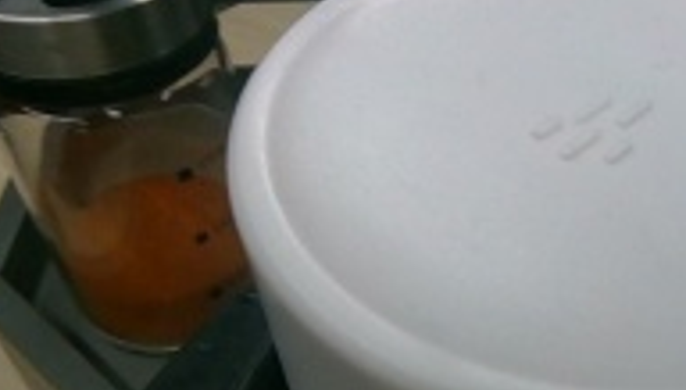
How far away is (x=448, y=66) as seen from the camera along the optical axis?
0.227 feet

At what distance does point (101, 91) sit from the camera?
0.571ft

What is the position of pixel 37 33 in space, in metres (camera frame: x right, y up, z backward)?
(-0.058, 0.030, -0.166)

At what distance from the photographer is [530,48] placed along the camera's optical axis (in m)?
0.07

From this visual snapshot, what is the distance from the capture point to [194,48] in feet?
0.60

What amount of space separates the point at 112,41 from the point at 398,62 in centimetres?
11.3

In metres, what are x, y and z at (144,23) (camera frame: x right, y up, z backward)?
(-0.039, 0.034, -0.171)

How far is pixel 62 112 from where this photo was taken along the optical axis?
177 mm

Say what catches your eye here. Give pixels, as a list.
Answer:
- white-lidded jar (602, 295)

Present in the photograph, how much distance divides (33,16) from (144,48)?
20 mm

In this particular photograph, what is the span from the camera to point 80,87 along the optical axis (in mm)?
173

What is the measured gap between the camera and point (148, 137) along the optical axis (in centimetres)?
18.5

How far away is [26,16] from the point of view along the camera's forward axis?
16.5 cm
